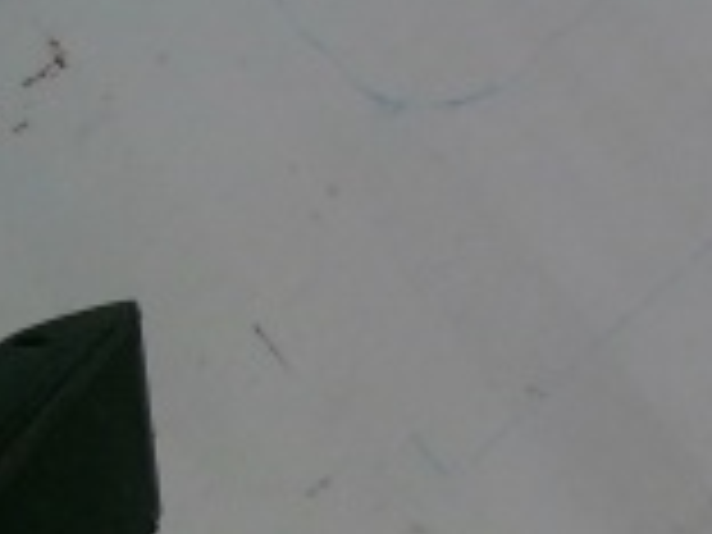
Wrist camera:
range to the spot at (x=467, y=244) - 27.1 cm
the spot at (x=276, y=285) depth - 27.3 cm
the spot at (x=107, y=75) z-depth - 28.1 cm
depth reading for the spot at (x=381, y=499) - 26.5 cm
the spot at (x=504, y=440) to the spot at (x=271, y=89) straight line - 11.5 cm
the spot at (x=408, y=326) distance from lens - 27.0 cm
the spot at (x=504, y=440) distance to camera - 26.5 cm
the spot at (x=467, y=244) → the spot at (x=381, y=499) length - 7.3 cm
